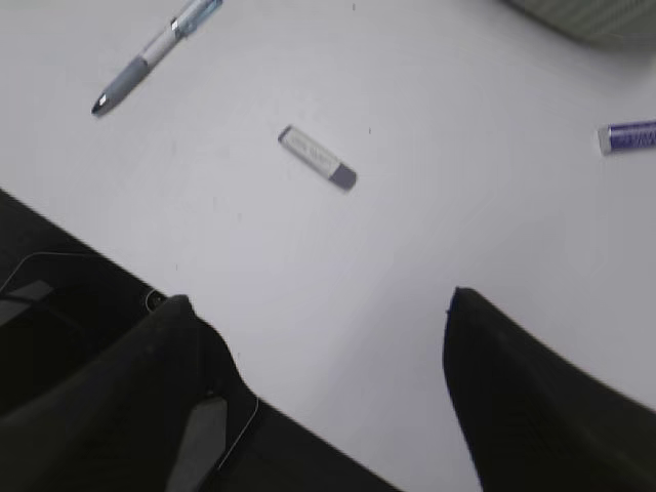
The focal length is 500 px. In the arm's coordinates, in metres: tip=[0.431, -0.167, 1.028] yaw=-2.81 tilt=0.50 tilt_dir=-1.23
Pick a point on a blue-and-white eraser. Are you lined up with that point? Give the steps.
Blue-and-white eraser: pixel (294, 140)
Where the gripper would land: (320, 287)
Error right in the image ≈ -0.018 m
Error up in the image ≈ 0.104 m
Image right, in the arm's axes = (cos(yaw), sin(yaw)) = (cos(-2.81), sin(-2.81)) = (-0.946, -0.326)
Image up, in the arm's axes = (-sin(yaw), cos(yaw)) = (0.326, -0.946)
Move = error right · image right + error up · image up = -0.018 · (-0.946, -0.326) + 0.104 · (0.326, -0.946) = (0.051, -0.093) m
Goal = tip + move = (0.431, -0.167) + (0.051, -0.093) = (0.482, -0.260) m
Length of the move = √(0.051² + (-0.093)²) = 0.106 m
Lined up (within 0.02 m)? 0.106 ≥ 0.02, so no
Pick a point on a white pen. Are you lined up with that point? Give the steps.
White pen: pixel (149, 60)
Where the gripper would land: (320, 287)
Error right in the image ≈ -0.120 m
Error up in the image ≈ 0.160 m
Image right, in the arm's axes = (cos(yaw), sin(yaw)) = (cos(-2.81), sin(-2.81)) = (-0.946, -0.326)
Image up, in the arm's axes = (-sin(yaw), cos(yaw)) = (0.326, -0.946)
Move = error right · image right + error up · image up = -0.120 · (-0.946, -0.326) + 0.160 · (0.326, -0.946) = (0.166, -0.112) m
Goal = tip + move = (0.431, -0.167) + (0.166, -0.112) = (0.597, -0.279) m
Length of the move = √(0.166² + (-0.112)²) = 0.200 m
Lined up (within 0.02 m)? 0.200 ≥ 0.02, so no
